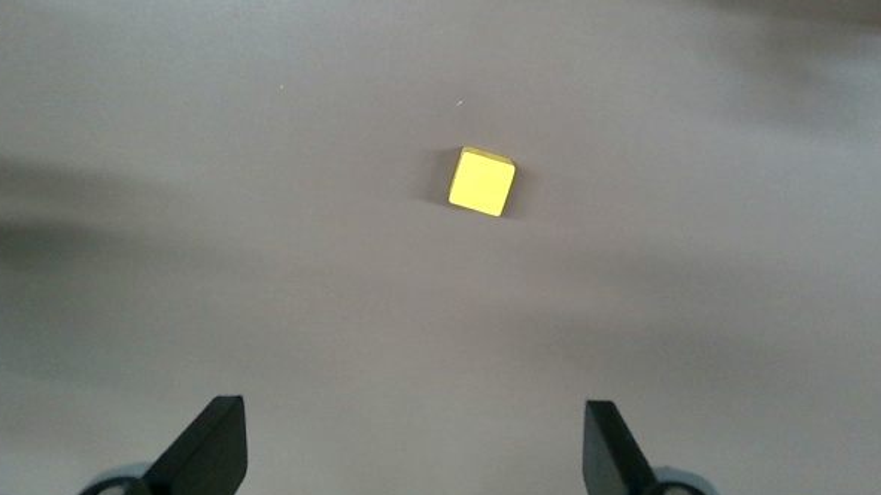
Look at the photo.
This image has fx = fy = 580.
* **alignment offset from the gripper axis to the yellow block seen at [483, 182]:** 3.7 centimeters right, 3.8 centimeters up
* **depth reading for the yellow block seen at [483, 182]:** 52.7 centimeters
